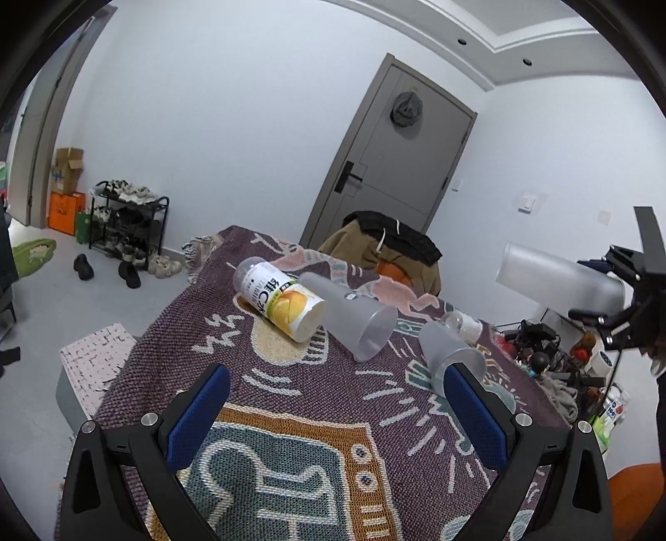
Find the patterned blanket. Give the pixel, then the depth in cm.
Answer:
(291, 416), 20.6 cm

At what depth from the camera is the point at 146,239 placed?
1.34m

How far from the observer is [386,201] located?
5.799 ft

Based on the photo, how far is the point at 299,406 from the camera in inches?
8.76

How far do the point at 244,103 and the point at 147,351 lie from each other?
5.747 ft

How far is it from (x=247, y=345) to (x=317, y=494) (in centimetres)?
17.7

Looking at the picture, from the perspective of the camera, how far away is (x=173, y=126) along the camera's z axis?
1233 millimetres

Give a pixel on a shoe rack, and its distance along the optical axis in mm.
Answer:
(125, 221), 1264 mm

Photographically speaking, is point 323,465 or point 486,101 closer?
point 323,465

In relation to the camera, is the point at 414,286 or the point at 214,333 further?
the point at 414,286

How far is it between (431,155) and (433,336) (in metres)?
1.75

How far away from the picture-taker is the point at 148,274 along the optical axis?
140.1 centimetres

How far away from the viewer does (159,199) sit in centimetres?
133.0

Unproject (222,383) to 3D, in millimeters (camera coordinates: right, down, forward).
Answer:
(-48, 41, 97)

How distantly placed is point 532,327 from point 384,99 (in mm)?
1662

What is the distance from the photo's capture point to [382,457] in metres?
0.20

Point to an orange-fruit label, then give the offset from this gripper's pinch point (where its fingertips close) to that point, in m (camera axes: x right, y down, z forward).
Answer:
(283, 300), offset (-0.060, -0.022, 0.166)

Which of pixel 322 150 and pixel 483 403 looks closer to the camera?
pixel 483 403

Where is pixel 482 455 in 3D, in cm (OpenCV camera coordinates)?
(5.2, 5.9, 6.5)

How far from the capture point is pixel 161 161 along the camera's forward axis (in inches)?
52.14
